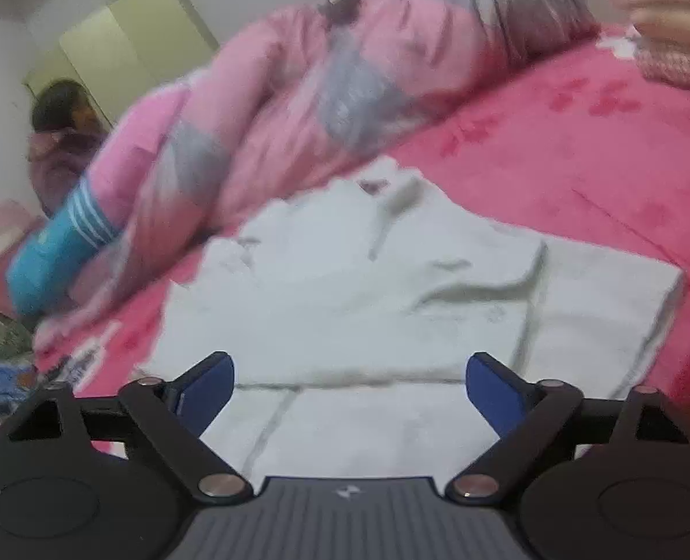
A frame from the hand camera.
**Question:** Point (x=390, y=204) or point (x=90, y=410), which one's closer?
A) point (x=390, y=204)
B) point (x=90, y=410)
**Answer:** B)

**Question:** What is the distance between the camera and point (x=380, y=393)?
A) 0.16 metres
B) 0.25 metres
**Answer:** B)

**Question:** From the camera, how far is point (x=289, y=101)?
A) 0.44 metres
B) 0.82 metres
C) 0.24 metres
**Answer:** B)

**Question:** State how much farther from the camera point (x=86, y=43) is than point (x=475, y=427).
A) 3.60 metres
B) 1.66 metres
**Answer:** B)

